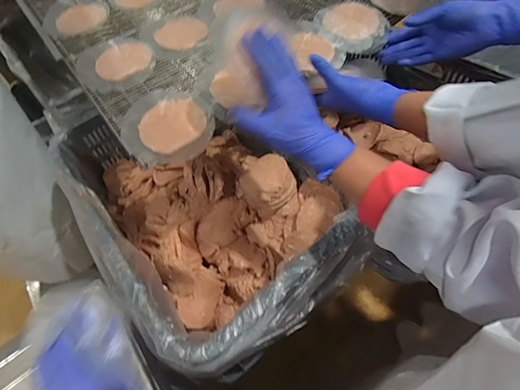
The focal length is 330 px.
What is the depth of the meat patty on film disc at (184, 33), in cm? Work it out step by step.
Endpoints: (154, 39), (208, 27)
Real span ≈ 9.4 cm
Span in the image = √((208 - 154)² + (39 - 27)²) = 55 px
Depth = focal length · real span / span in the image = 330 · 9.4 / 55 = 56.4 cm
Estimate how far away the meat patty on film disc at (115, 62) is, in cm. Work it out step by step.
Endpoints: (79, 80), (153, 52)
Real span ≈ 12.8 cm
Span in the image = √((153 - 79)² + (80 - 52)²) = 79 px
Depth = focal length · real span / span in the image = 330 · 12.8 / 79 = 53.5 cm
